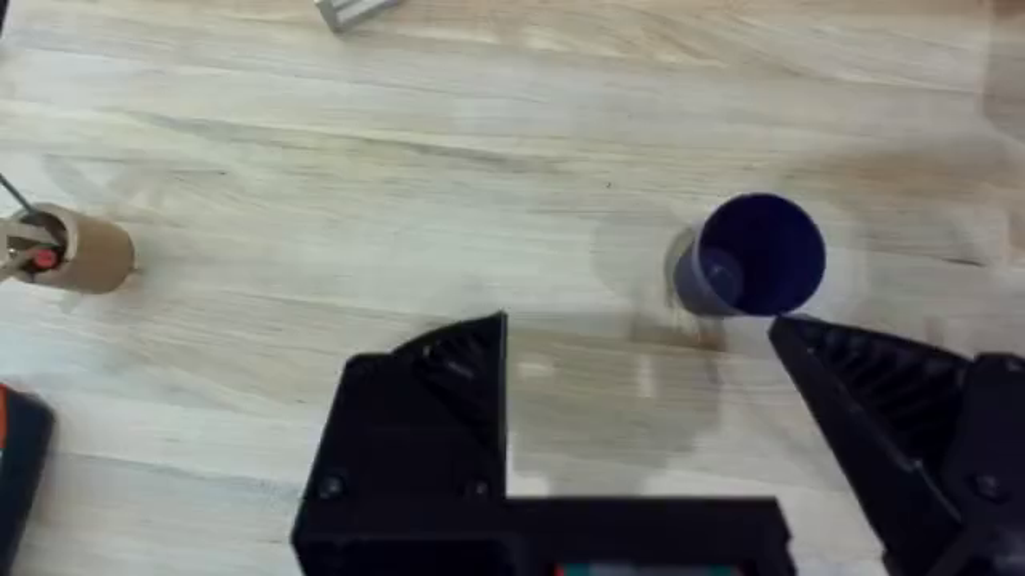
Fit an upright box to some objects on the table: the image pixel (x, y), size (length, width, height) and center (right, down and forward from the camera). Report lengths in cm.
- dark blue plastic cup: [759, 255], [7.9, 7.3, 10.0], [15.2, -1.0, 40.0] cm
- brown cylindrical holder: [98, 256], [5.6, 4.6, 6.0], [-32.0, -2.4, 43.6] cm

